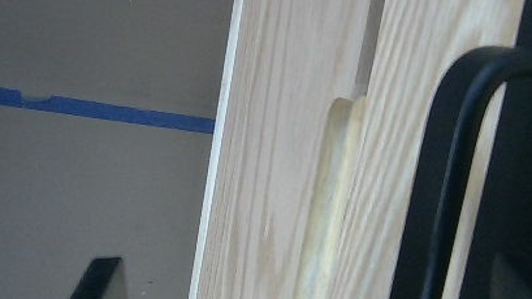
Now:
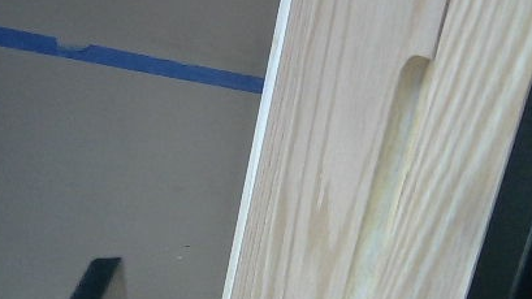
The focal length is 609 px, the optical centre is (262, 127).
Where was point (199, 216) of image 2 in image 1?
[160, 253]
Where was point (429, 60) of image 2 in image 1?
[352, 102]
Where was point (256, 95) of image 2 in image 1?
[209, 136]
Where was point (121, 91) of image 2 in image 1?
[82, 138]
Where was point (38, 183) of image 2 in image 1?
[4, 228]
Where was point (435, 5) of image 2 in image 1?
[352, 54]
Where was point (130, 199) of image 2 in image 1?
[93, 239]
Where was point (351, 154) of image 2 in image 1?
[291, 186]
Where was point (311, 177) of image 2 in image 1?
[259, 210]
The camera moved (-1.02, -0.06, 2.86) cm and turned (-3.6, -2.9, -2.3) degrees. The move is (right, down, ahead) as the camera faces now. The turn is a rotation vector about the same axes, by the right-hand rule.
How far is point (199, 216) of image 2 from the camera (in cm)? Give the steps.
Same point in image 1: (160, 253)
Lens distortion: small
With the camera's turn undone = (160, 253) rotated by (3.6, 2.9, 2.3) degrees = (188, 209)
Parallax in x = 188 - 199 = -11 px
Pixels from centre = 188 - 262 = -74 px
Depth = (focal length · move right - pixels from centre · move ahead) / parallax = (609 · (-1.02) - (-74) · 2.86) / (-11) = (-621.18 - (-211.64)) / (-11) = -409.54 / (-11) = 37.2 cm
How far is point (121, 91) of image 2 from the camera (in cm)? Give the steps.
Same point in image 1: (82, 138)
Lens distortion: small
With the camera's turn undone = (82, 138) rotated by (3.6, 2.9, 2.3) degrees = (115, 93)
Parallax in x = 115 - 121 = -6 px, too small to triangulate
Depth by eye ≈ 33.9 cm
